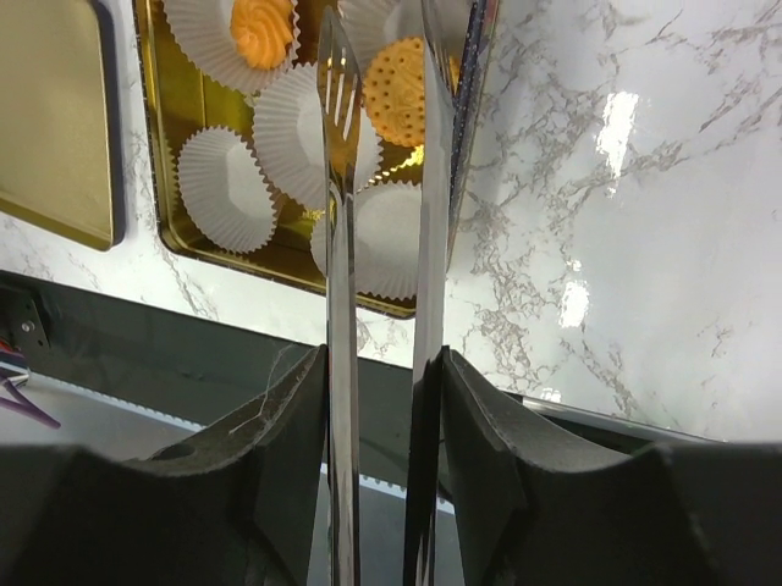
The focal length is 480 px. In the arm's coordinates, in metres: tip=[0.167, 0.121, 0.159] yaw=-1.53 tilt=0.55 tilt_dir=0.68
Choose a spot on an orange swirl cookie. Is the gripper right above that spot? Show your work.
Orange swirl cookie: pixel (262, 27)
Going straight down, the gripper lands at: (473, 226)
Error right in the picture: about -0.110 m
Error up in the picture: about 0.105 m
Picture right, in the arm's axes = (cos(yaw), sin(yaw)) = (cos(-1.53), sin(-1.53)) = (0.041, -0.999)
Picture up, in the arm's axes = (-sin(yaw), cos(yaw)) = (0.999, 0.041)
Move = error right * picture right + error up * picture up = -0.110 * (0.041, -0.999) + 0.105 * (0.999, 0.041) = (0.100, 0.114) m
New position = tip + move = (0.167, 0.121) + (0.100, 0.114) = (0.267, 0.235) m
Length of the move = sqrt(0.100^2 + 0.114^2) = 0.152 m
Lined up (within 0.02 m)? 0.152 >= 0.02, so no
